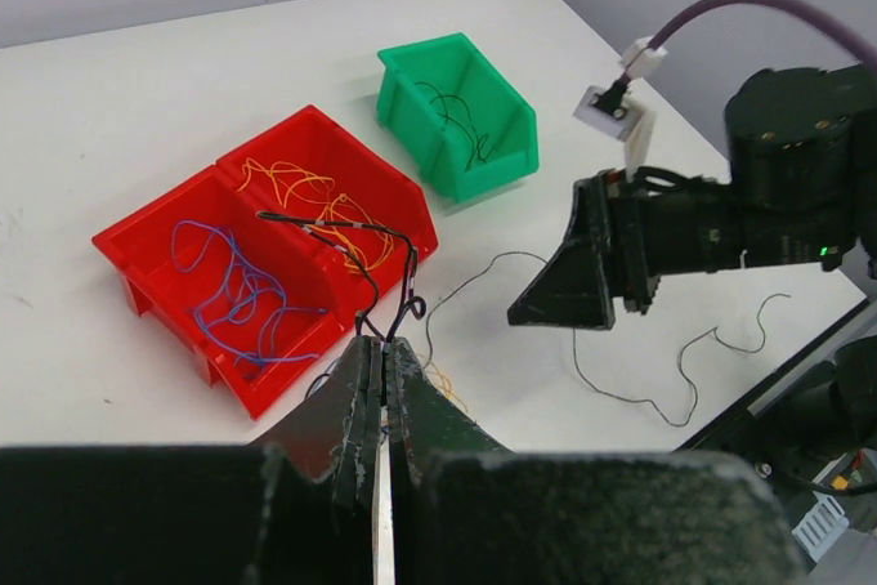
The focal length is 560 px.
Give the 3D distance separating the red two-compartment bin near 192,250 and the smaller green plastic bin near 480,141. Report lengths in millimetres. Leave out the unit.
360
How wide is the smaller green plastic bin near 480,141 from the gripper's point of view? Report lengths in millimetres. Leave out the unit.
134
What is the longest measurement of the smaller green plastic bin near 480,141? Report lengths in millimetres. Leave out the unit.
190
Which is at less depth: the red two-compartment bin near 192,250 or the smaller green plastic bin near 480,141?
red two-compartment bin
